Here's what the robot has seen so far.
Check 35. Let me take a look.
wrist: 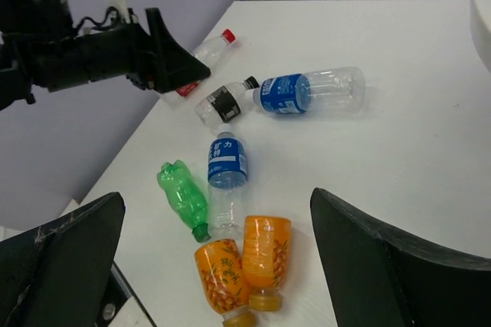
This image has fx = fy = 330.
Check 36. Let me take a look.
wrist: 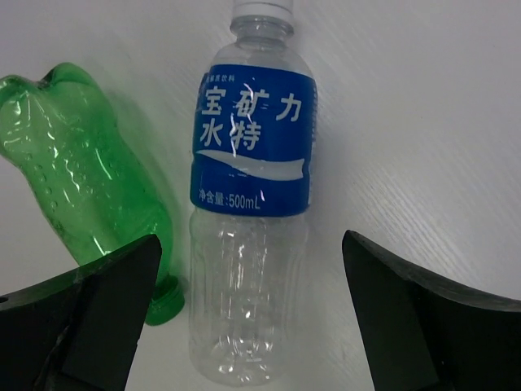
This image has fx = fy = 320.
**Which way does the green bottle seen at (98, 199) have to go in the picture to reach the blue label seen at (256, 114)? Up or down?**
up

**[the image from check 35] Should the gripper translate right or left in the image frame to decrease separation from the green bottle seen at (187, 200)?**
left

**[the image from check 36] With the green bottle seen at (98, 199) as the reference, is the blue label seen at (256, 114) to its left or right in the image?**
right

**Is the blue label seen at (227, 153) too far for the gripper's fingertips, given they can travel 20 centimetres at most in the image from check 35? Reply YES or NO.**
YES

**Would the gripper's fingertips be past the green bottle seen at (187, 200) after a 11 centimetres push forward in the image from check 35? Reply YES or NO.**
NO

